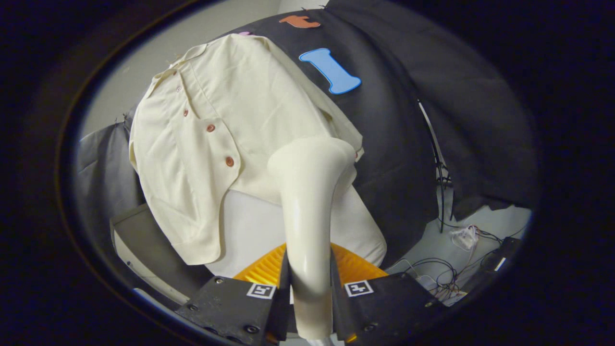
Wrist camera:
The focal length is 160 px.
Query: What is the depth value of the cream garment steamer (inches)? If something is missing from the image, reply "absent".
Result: 4.7 inches.
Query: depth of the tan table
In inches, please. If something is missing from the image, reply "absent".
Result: absent
